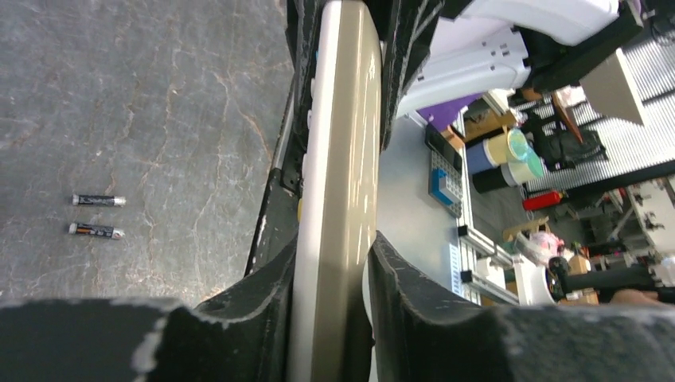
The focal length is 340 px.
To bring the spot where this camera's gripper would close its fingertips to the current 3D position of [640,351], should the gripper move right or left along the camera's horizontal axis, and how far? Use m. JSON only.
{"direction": "right", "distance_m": 0.030}

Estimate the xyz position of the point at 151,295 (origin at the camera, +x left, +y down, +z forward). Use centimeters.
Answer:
(18.9, 10.4, 33.7)

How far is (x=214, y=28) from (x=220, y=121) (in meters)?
0.156

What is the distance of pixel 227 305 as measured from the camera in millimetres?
71

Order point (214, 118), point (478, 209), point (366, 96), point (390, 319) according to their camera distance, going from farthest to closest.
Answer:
point (478, 209)
point (214, 118)
point (366, 96)
point (390, 319)

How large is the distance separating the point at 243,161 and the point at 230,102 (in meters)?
0.089

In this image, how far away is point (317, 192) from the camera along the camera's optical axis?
0.327 ft

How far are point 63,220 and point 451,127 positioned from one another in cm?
91.5

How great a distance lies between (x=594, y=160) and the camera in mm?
3463

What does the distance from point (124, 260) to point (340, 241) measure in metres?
0.320

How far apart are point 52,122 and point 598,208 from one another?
17.241 feet

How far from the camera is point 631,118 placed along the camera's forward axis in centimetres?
82.5

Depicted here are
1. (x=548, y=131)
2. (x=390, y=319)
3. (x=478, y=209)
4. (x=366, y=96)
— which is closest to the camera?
(x=390, y=319)

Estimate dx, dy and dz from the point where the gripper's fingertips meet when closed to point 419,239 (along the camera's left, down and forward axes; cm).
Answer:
(-16.0, 8.0, 55.3)

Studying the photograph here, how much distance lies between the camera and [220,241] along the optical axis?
1.336 ft

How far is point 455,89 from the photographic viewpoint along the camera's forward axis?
0.437m

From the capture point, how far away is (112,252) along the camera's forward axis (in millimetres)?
325

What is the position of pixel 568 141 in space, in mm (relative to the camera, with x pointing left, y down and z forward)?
(-2303, -509, 3466)

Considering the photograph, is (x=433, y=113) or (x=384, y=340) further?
(x=433, y=113)

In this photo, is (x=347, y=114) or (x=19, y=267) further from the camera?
(x=19, y=267)

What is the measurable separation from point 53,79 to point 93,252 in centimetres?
17.8

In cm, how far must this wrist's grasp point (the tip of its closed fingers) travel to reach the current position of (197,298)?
28.3

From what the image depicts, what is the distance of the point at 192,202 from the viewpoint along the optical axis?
396mm

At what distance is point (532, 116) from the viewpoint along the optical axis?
11.839 ft

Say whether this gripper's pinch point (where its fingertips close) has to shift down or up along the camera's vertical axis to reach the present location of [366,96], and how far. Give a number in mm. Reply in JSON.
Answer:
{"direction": "up", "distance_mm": 51}

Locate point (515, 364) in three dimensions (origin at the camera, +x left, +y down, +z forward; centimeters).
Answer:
(-1.6, 1.6, 3.1)

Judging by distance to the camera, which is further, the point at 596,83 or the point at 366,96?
the point at 596,83
